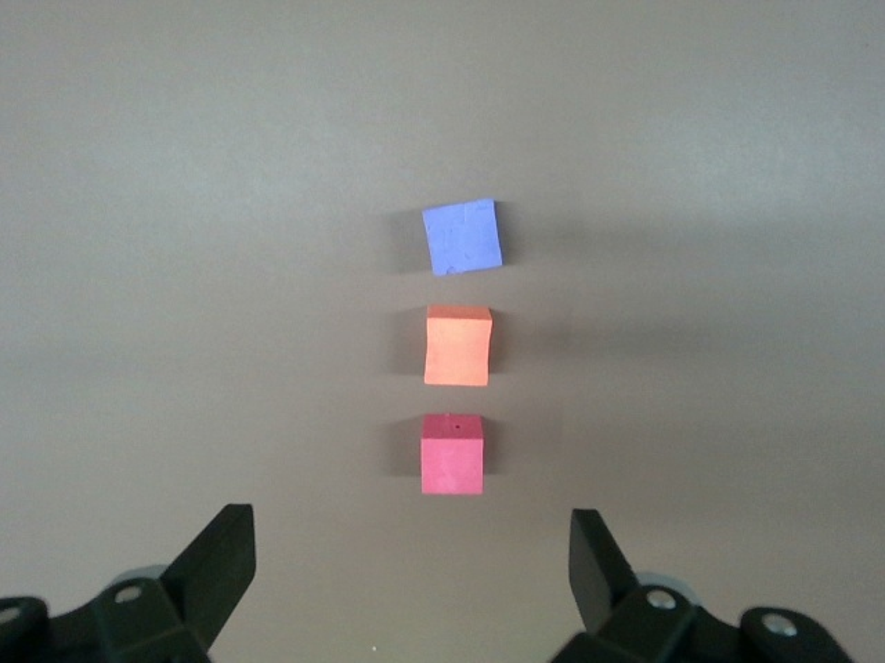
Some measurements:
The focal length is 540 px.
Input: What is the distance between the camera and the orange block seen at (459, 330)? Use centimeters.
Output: roughly 48.9 cm
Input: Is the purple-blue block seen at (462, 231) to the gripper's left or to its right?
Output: right
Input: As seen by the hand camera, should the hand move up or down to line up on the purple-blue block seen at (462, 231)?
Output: up
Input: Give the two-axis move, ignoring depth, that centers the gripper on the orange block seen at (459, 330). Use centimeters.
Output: 2.1 cm right, 4.0 cm up
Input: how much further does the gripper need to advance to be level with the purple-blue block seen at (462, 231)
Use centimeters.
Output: roughly 31.4 cm
